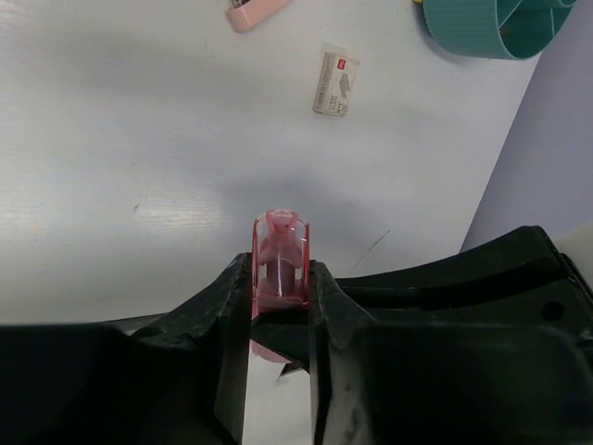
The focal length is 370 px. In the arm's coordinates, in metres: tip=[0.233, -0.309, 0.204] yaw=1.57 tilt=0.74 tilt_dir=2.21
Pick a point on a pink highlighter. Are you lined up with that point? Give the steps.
Pink highlighter: at (278, 245)
Going straight down, the gripper lands at: (281, 266)
Gap right in the image ≈ -0.007 m
Gap up in the image ≈ 0.017 m
Image right, in the arm's axes = (cos(yaw), sin(yaw)) = (cos(1.57), sin(1.57)) = (0.001, 1.000)
Image up, in the arm's axes = (-sin(yaw), cos(yaw)) = (-1.000, 0.001)
Move = gap right × image right + gap up × image up = -0.007 × (0.001, 1.000) + 0.017 × (-1.000, 0.001) = (-0.017, -0.007) m
Goal = tip + move = (0.233, -0.309) + (-0.017, -0.007) = (0.216, -0.316) m
Length of the move = √((-0.017)² + (-0.007)²) = 0.018 m
Lined up (within 0.02 m)? 0.018 < 0.02, so yes
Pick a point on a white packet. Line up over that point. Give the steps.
White packet: at (335, 82)
Going straight down, the gripper lands at: (281, 266)
Gap right in the image ≈ 0.172 m
Gap up in the image ≈ 0.049 m
Image right, in the arm's axes = (cos(yaw), sin(yaw)) = (cos(1.57), sin(1.57)) = (0.001, 1.000)
Image up, in the arm's axes = (-sin(yaw), cos(yaw)) = (-1.000, 0.001)
Move = gap right × image right + gap up × image up = 0.172 × (0.001, 1.000) + 0.049 × (-1.000, 0.001) = (-0.049, 0.172) m
Goal = tip + move = (0.233, -0.309) + (-0.049, 0.172) = (0.184, -0.137) m
Length of the move = √((-0.049)² + 0.172²) = 0.179 m
Lined up to begin with (within 0.02 m)? 0.179 ≥ 0.02, so no
